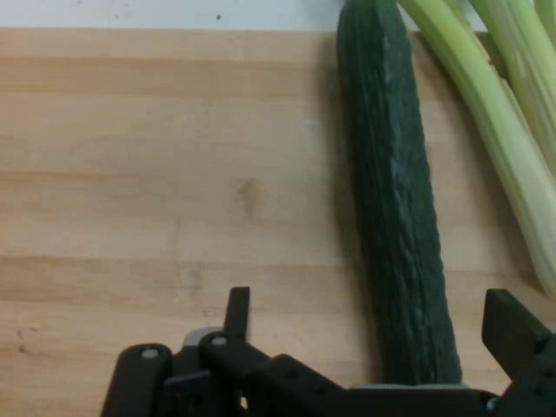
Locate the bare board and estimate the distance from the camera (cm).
(173, 173), 29.2 centimeters
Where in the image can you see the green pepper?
can't see any green pepper
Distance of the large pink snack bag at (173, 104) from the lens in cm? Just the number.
not in this picture
